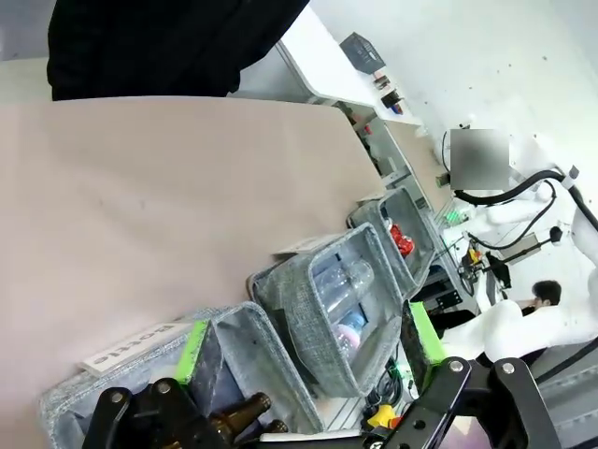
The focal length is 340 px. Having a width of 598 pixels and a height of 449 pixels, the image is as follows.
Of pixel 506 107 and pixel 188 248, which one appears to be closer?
pixel 188 248

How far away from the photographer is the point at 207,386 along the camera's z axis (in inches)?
4.39

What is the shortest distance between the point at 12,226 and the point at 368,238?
1.939 feet

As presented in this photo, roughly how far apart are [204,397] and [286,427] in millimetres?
350

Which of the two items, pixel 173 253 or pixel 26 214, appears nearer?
pixel 26 214

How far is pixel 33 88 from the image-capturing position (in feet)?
3.49

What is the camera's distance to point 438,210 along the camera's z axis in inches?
74.45

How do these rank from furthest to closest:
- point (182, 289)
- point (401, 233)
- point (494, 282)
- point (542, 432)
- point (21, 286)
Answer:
point (494, 282) > point (401, 233) > point (182, 289) > point (21, 286) > point (542, 432)

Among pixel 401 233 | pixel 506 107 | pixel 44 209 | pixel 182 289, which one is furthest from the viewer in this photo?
pixel 506 107

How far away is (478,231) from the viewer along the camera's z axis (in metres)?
1.79

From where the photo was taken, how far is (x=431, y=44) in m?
2.88

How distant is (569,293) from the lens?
2.68m

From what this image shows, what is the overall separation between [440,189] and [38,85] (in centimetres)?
235.8

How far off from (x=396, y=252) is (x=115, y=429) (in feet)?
2.31

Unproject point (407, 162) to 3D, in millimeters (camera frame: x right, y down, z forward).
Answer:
(591, -367, 1763)

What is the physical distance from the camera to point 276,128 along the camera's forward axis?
0.73 m

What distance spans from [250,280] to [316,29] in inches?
51.86

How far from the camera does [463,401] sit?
90 millimetres

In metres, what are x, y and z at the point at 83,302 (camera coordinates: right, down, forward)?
(-0.232, 0.078, 0.308)

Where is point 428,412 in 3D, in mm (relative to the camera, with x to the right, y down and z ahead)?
(35, 50, 79)

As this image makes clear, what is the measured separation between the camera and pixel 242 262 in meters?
0.51

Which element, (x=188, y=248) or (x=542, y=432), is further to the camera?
(x=188, y=248)

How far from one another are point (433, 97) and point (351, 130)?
99.86 inches
